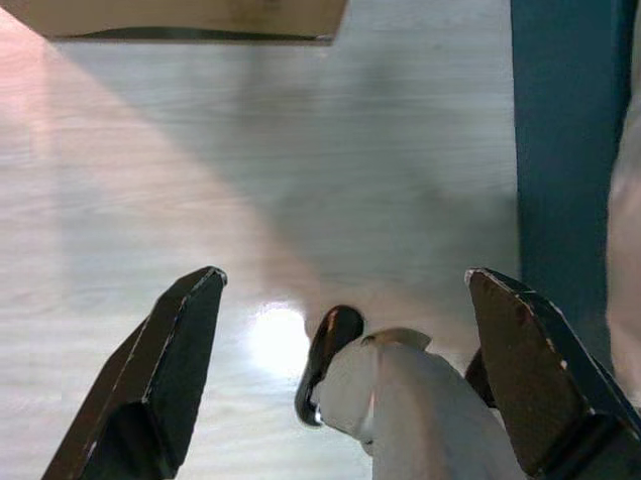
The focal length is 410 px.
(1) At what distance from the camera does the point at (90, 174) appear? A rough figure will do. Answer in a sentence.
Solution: The estimated depth of the point at (90, 174) from the camera is 63 cm.
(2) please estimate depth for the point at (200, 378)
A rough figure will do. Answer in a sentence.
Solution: Relative to the camera, the point at (200, 378) sits at a depth of 9 cm.
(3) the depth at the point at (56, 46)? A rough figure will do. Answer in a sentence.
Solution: The estimated depth of the point at (56, 46) from the camera is 64 cm.
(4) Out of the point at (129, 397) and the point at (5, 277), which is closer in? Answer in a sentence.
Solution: The point at (129, 397) and the point at (5, 277) differ in depth, and the closer of them is the point at (129, 397).
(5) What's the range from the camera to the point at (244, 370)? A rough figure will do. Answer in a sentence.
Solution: Relative to the camera, the point at (244, 370) sits at a depth of 64 cm.
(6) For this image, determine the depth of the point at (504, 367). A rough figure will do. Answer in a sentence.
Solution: The distance from the camera to the point at (504, 367) is 9 cm.
